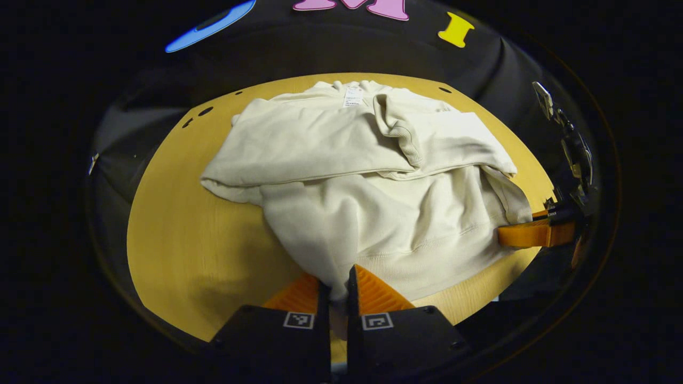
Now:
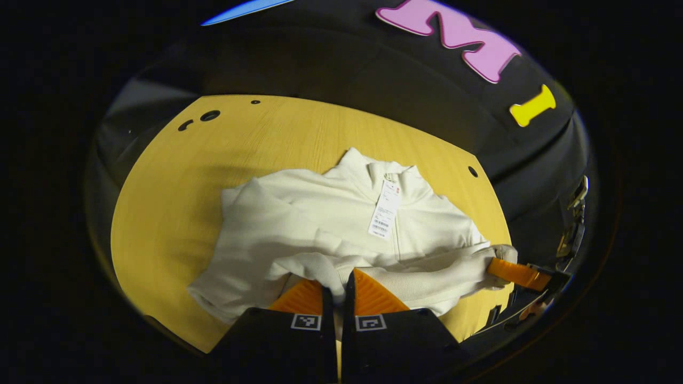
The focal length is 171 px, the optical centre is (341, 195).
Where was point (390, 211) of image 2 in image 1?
[357, 97]
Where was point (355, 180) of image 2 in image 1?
[324, 90]
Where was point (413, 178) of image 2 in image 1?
[372, 85]
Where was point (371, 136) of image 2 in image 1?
[332, 80]
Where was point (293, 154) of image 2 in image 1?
hidden
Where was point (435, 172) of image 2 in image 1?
[392, 86]
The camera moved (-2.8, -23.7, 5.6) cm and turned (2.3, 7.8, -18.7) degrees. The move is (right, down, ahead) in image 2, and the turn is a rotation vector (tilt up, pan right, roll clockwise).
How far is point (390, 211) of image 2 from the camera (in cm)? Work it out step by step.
In image 1: (357, 97)
Lens distortion: too large to triangulate
Estimated depth: about 27.7 cm
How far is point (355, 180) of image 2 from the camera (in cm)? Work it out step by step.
In image 1: (324, 90)
Lens distortion: too large to triangulate
Estimated depth: about 27.6 cm
